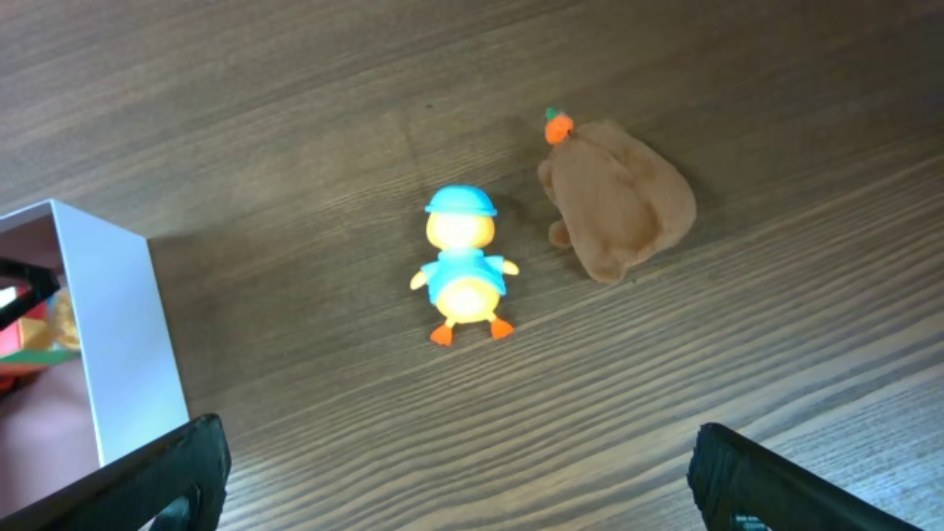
[request] If the wrist rolled 180 degrees so the camera is upside down, would the blue cap at (460, 198) show up to the right or left of the brown plush?
[reply] right
[request] Is the brown plush farther from the left or right edge of the photo?
[reply] left
